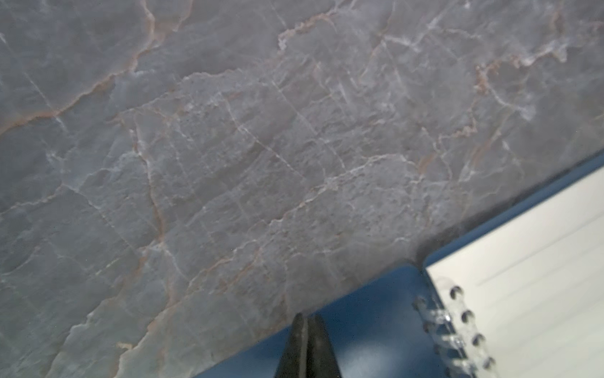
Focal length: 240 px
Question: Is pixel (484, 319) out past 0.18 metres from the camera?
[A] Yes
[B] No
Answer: [B] No

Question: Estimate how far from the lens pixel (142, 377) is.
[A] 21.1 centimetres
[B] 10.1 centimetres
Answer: [B] 10.1 centimetres

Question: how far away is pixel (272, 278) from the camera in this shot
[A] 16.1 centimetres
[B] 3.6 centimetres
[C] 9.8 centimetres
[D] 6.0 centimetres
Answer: [C] 9.8 centimetres

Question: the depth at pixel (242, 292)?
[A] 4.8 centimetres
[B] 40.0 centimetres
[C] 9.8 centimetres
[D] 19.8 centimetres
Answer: [C] 9.8 centimetres

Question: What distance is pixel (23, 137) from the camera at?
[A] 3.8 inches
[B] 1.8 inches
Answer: [A] 3.8 inches

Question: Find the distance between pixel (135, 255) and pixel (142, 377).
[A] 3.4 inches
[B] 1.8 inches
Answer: [B] 1.8 inches

